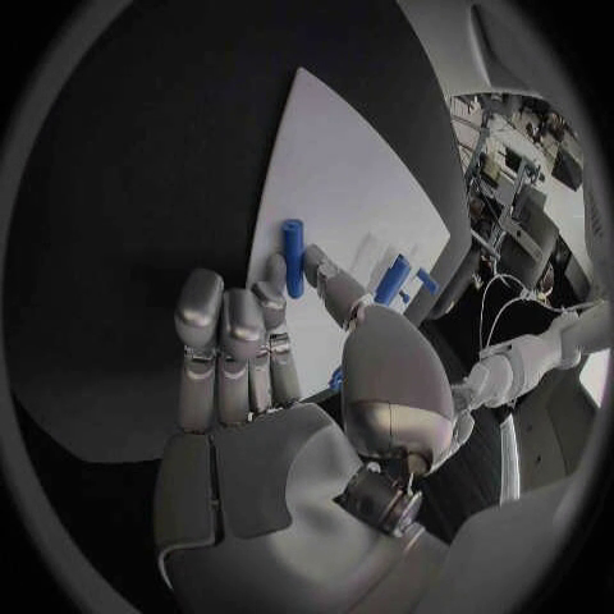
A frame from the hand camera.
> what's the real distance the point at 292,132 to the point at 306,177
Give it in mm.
About 28mm.
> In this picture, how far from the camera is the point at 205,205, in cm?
About 9.4cm.
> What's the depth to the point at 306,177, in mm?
About 110mm.
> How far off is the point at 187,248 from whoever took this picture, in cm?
About 10.3cm.
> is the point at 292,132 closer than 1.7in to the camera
Nope.
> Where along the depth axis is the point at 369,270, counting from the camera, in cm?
About 20.8cm.
